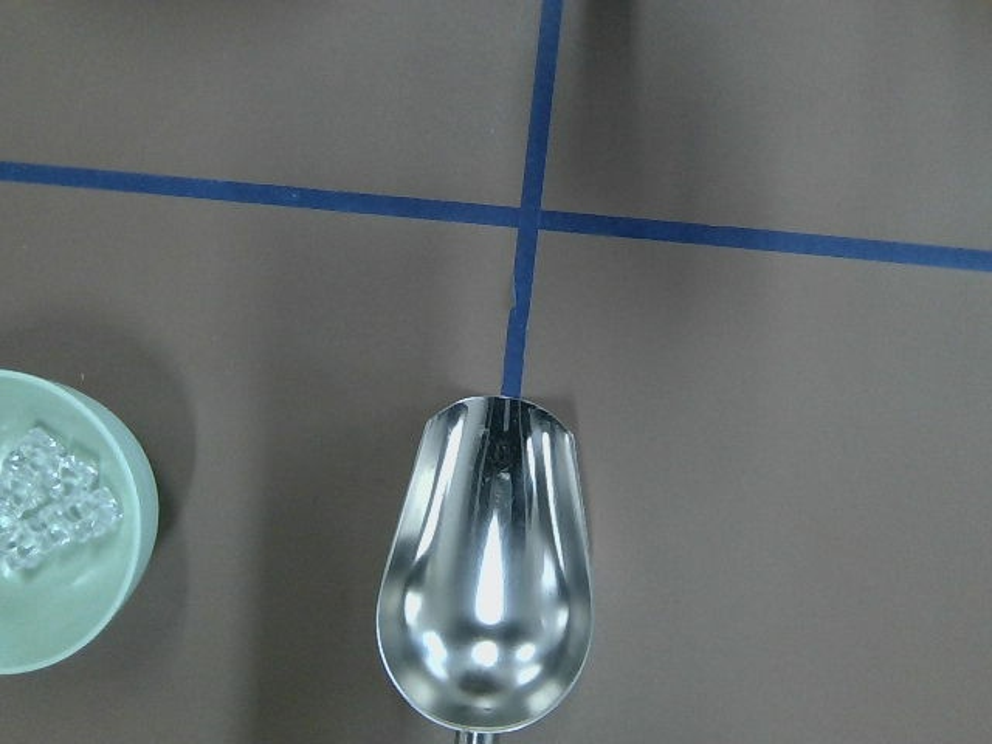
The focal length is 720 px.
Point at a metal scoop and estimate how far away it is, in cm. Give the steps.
Location: (484, 613)
Edge pixels: (385, 570), (589, 570)
Size in the image = 589 - 385 = 204 px
True size: about 9.8 cm
Distance = focal length * true size / size in the image = 720 * 9.8 / 204 = 34.6 cm
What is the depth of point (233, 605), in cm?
37.1
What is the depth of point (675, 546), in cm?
35.9
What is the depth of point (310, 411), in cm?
36.6
